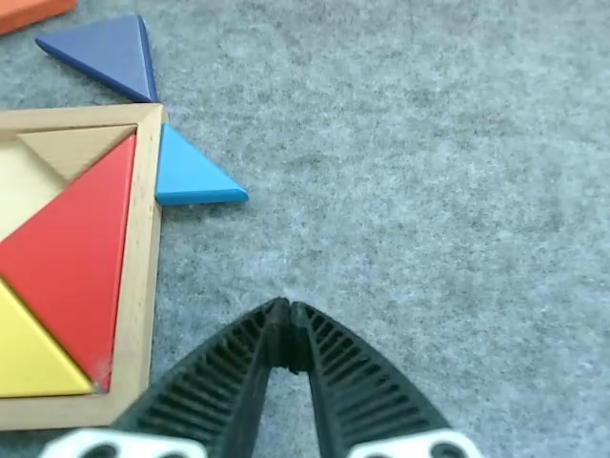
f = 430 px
Operator: Would you say the light blue triangle at (187, 176) sits under 40 centimetres away from the camera? True or false?
Robot: True.
Operator: How far off is the tray at (149, 239) from whoever took this picture in cm?
Robot: About 15.5 centimetres.
Operator: Compute the depth of the spot at pixel (528, 438) in camera coordinates. I need it in cm.
Robot: About 14.0 centimetres.
